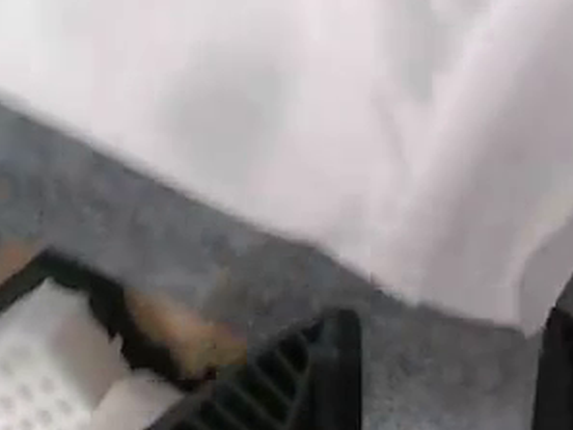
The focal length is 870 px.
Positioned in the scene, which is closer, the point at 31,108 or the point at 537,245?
the point at 537,245

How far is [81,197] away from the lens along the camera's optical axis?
17.7cm

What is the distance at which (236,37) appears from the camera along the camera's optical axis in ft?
0.433

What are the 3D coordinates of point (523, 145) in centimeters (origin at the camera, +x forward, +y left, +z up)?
(12.2, -3.4, 1.0)

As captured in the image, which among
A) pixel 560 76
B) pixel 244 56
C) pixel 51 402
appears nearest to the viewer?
pixel 560 76

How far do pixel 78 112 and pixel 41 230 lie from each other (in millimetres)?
41

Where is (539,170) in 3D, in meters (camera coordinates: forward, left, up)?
(0.124, -0.037, 0.006)

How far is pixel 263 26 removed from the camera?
0.129 m

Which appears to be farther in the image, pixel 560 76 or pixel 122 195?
pixel 122 195

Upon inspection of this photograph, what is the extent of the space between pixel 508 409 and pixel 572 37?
9.0 centimetres

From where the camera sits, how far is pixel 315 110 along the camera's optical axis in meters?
0.136

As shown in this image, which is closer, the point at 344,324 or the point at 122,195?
the point at 344,324

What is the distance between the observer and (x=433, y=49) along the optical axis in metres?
0.120

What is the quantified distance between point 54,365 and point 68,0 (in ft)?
0.284

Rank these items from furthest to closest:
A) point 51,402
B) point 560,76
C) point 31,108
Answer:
point 51,402, point 31,108, point 560,76

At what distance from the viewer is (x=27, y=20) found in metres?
0.147

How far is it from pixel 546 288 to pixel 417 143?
0.035m

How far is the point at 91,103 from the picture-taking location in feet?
0.508

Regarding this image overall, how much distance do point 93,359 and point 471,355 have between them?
86 mm

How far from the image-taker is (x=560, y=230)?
0.429 ft

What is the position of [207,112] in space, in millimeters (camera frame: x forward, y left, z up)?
(144, 13, 17)

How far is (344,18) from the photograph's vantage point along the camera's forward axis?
0.402 ft
